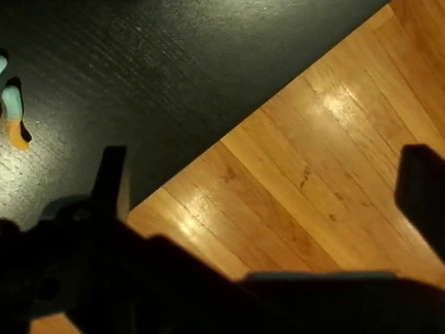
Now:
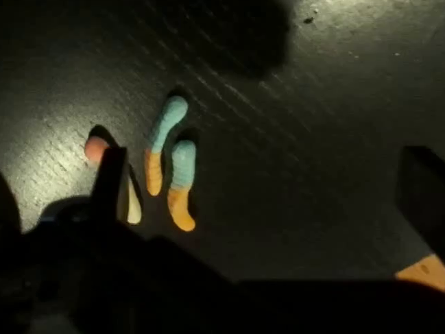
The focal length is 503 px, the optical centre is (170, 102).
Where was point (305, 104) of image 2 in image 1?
[88, 53]
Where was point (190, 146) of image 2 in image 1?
[15, 89]
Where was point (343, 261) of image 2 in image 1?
[142, 164]
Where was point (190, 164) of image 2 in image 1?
[17, 102]
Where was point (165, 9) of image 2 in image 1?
out of view
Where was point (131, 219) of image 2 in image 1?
out of view
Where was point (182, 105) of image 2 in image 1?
[3, 61]
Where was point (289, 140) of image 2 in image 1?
[83, 79]
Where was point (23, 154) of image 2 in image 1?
out of view
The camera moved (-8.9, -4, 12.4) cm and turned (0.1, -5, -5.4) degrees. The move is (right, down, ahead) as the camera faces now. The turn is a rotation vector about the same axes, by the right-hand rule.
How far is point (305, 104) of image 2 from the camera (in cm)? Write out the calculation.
In image 1: (88, 53)
Lens distortion: small
With the camera's turn undone = (88, 53) rotated by (-0.1, 5, 5.4) degrees = (137, 49)
Parallax in x = 137 - 305 = -168 px
Pixels from centre = 137 - 170 = -33 px
Depth = (focal length * move right - pixels from centre * move ahead) / parallax = (503 * (-8.9) - (-33) * 12.4) / (-168) = (-4476.7 - (-409.2)) / (-168) = -4067.5 / (-168) = 24.2 cm
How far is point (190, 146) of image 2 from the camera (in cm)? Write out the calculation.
In image 1: (15, 89)
Lens distortion: small
With the camera's turn undone = (15, 89) rotated by (-0.1, 5, 5.4) degrees = (64, 78)
Parallax in x = 64 - 190 = -126 px
Pixels from centre = 64 - 170 = -106 px
Depth = (focal length * move right - pixels from centre * move ahead) / parallax = (503 * (-8.9) - (-106) * 12.4) / (-126) = (-4476.7 - (-1314.4)) / (-126) = -3162.3 / (-126) = 25.1 cm
